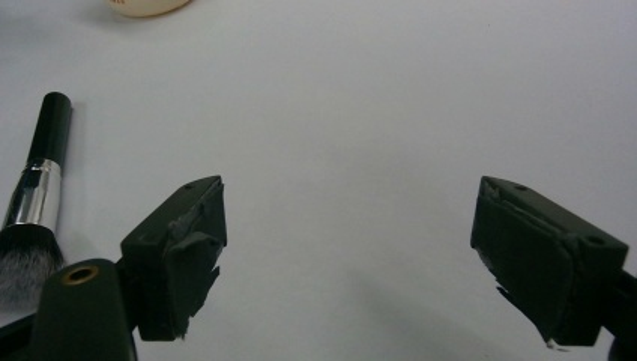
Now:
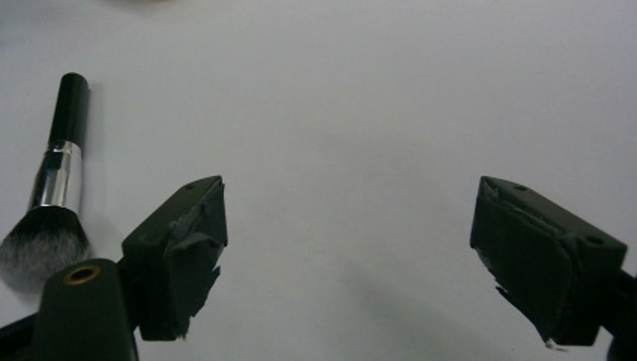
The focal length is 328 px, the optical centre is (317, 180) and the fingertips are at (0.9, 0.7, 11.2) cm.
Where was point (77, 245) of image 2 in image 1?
[50, 263]
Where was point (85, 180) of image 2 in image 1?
[63, 198]
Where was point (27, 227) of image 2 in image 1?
out of view
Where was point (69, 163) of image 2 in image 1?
[47, 181]
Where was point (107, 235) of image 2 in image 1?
[83, 251]
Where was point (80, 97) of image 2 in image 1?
[62, 115]
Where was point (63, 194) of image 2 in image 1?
[40, 212]
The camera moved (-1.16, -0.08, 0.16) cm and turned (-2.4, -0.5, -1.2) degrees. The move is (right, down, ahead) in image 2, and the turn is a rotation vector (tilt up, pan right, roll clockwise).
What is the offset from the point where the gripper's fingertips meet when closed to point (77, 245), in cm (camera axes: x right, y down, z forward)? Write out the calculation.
Same point in image 1: (50, 263)
Lens distortion: small
With the camera's turn undone = (50, 263) rotated by (2.4, 0.5, 1.2) degrees = (56, 243)
Parallax in x = 56 − 77 = -21 px
Pixels from centre = 56 − 317 = -261 px
Depth = (focal length × move right − pixels from centre × move ahead) ÷ parallax = (328 × (-1.16) − (-261) × 0.16) ÷ (-21) = (-380.48 − (-41.76)) ÷ (-21) = -338.72 ÷ (-21) = 16.1 cm
Right of the camera ≈ -12.0 cm
Down from the camera ≈ 3.3 cm
From the fingertips = (right, down, depth) − fingertips = (-12.0, 3.3, 16.1) − (0.9, 0.7, 11.2) = (-12.9, 2.6, 4.9) cm
Between the fingers? no
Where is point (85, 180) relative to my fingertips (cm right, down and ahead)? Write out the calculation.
Same point in image 1: (63, 198)
Lens distortion: small, but the shift is too small to rely on once the turn is undone
Estimated depth ≈ 19.5 cm
Right of the camera ≈ -14.0 cm
Down from the camera ≈ 0.0 cm
From the fingertips = (right, down, depth) − fingertips = (-14.0, 0.0, 19.5) − (0.9, 0.7, 11.2) = (-14.9, -0.7, 8.3) cm
Between the fingers? no
